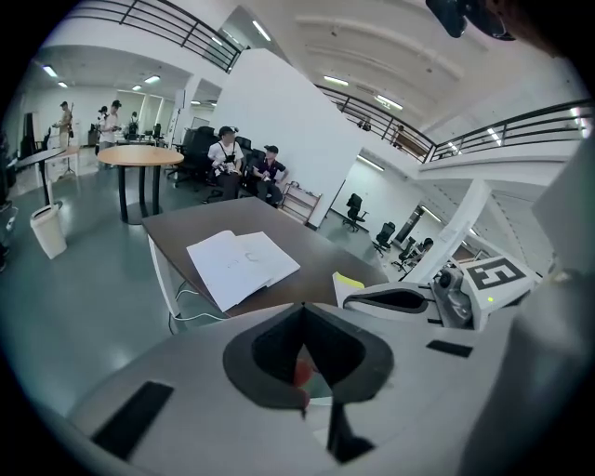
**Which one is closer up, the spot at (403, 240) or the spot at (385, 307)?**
the spot at (385, 307)

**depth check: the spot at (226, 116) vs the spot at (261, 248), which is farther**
the spot at (226, 116)

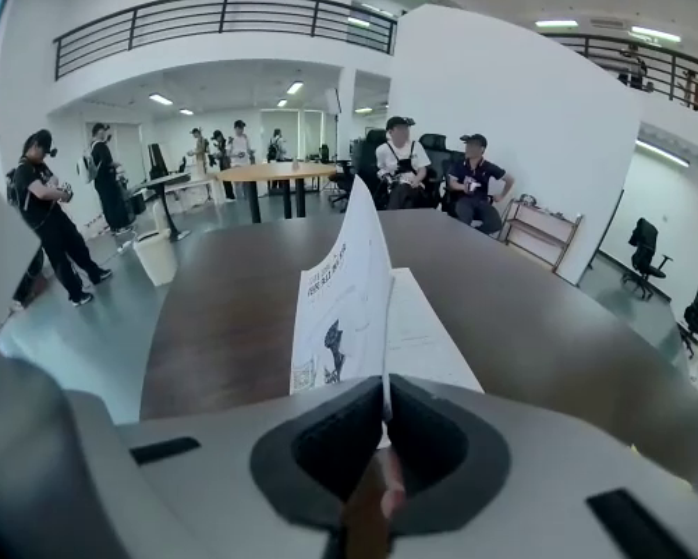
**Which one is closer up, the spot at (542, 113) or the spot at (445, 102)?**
the spot at (542, 113)

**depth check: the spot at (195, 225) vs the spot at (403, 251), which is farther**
the spot at (195, 225)

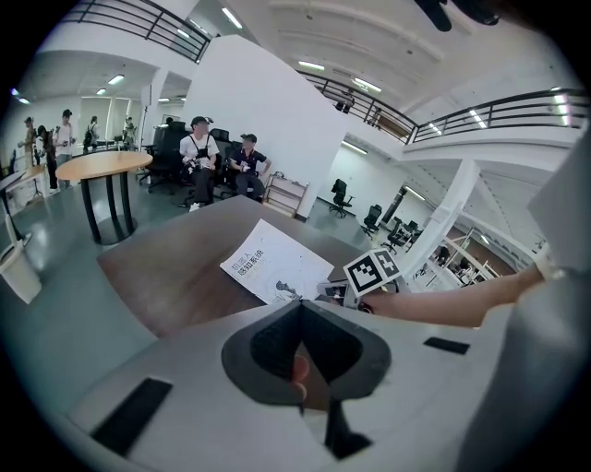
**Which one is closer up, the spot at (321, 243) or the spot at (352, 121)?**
the spot at (321, 243)

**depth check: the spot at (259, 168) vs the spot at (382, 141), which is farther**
the spot at (382, 141)

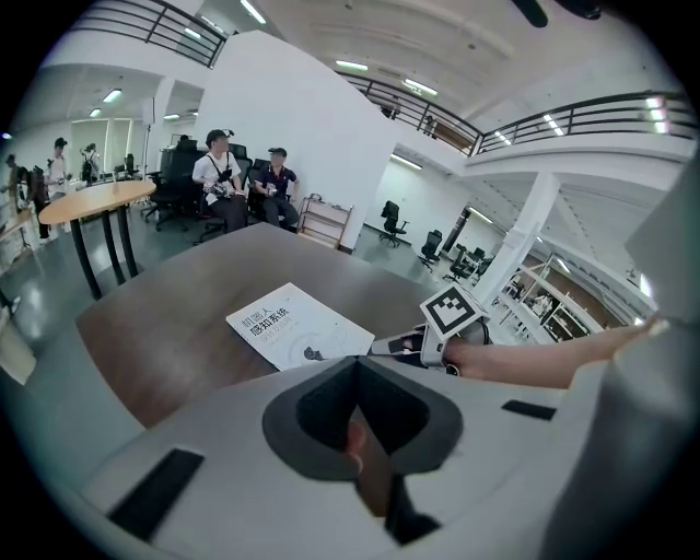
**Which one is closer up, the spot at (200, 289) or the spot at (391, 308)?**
the spot at (200, 289)

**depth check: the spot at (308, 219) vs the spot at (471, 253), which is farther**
the spot at (471, 253)

